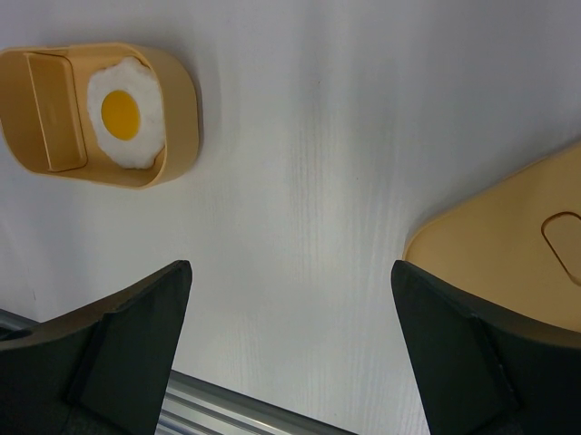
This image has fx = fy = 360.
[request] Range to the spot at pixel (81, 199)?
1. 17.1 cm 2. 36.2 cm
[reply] 2
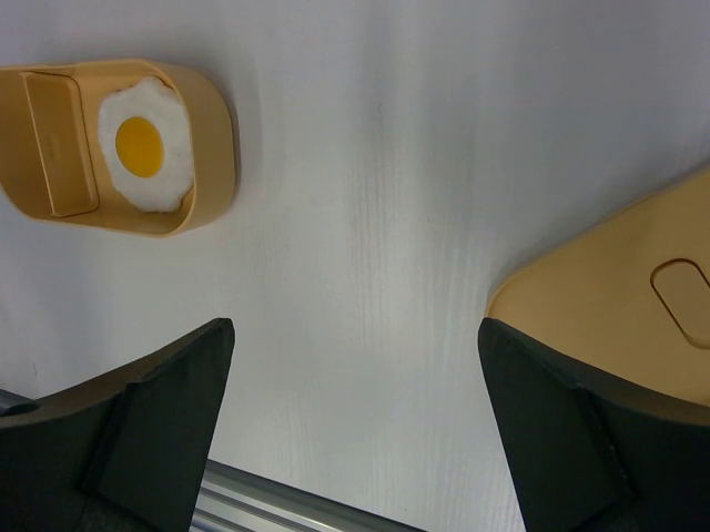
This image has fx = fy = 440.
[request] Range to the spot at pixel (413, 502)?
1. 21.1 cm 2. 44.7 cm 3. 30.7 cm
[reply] 3
